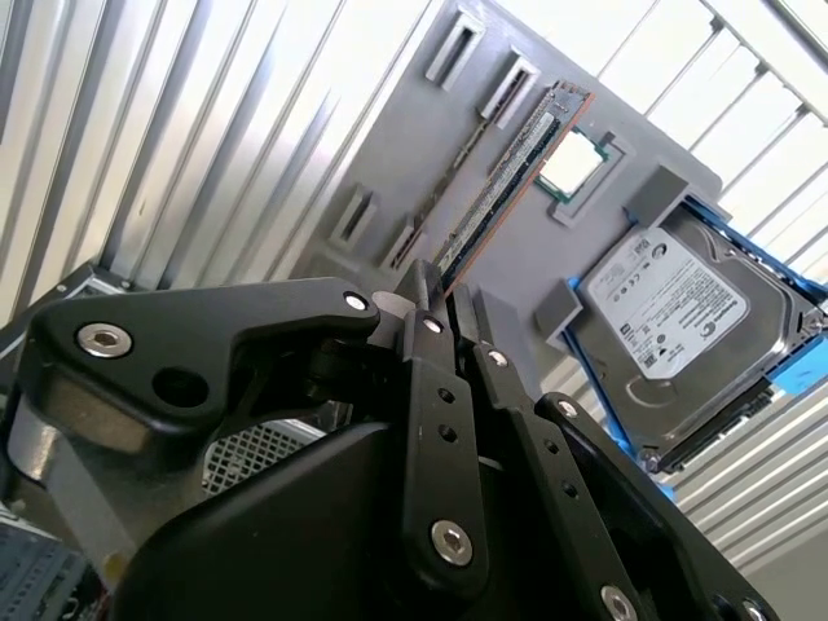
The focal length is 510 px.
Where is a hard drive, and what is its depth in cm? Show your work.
Location: (688, 324)
Edge pixels: (608, 406), (758, 256)
Size in pixels = sqrt((758 - 608)**2 + (406 - 256)**2) = 212 px
Actual size ~ 10.3 cm
Depth = focal length * actual size / size in pixels = 510 * 10.3 / 212 = 24.8 cm
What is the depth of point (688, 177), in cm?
31.5
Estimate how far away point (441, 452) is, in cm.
7.7
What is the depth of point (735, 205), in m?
0.333
